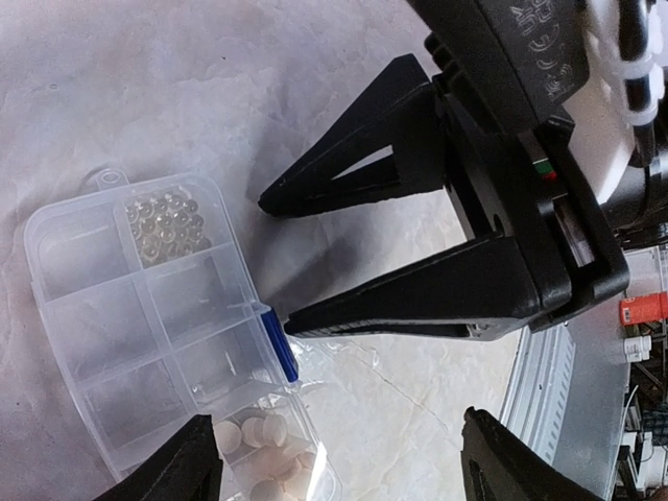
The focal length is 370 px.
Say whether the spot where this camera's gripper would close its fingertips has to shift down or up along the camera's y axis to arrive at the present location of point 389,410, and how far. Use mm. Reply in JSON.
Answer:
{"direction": "down", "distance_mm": 27}

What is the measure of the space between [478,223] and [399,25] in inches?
8.66

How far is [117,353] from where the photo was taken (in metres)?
0.103

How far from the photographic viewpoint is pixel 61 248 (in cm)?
9.8

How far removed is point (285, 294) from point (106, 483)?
0.100 metres

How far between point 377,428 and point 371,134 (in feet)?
0.429

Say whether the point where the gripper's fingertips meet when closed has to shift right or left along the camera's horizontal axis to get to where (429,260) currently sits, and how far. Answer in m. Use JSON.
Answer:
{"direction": "right", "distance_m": 0.024}

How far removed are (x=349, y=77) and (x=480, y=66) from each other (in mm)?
173

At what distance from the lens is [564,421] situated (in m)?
0.299

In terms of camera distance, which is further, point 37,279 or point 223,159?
point 223,159

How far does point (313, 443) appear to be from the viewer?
0.453 ft

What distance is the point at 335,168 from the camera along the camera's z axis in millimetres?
128

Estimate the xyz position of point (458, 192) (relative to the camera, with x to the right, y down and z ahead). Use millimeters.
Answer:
(46, -22, 132)

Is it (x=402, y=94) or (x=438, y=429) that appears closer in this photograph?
(x=402, y=94)

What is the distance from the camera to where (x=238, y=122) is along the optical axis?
0.150 meters

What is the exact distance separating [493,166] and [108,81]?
0.141 meters

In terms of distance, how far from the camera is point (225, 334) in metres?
0.128

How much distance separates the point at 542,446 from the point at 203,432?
0.309 meters

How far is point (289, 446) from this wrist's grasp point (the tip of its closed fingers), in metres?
0.048

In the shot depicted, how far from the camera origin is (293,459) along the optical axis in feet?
0.421

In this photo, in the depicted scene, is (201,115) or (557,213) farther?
(201,115)

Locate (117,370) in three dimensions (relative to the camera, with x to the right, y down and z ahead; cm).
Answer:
(-7.1, 3.9, 10.2)

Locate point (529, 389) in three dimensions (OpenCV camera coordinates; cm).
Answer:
(16.1, 11.5, 26.2)

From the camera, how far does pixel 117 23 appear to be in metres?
0.120

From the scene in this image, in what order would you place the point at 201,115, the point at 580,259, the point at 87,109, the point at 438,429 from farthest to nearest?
the point at 438,429, the point at 201,115, the point at 87,109, the point at 580,259

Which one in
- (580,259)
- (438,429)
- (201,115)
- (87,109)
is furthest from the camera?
(438,429)

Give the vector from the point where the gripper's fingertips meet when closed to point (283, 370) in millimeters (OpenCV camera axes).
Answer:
(-18, -11, 24)
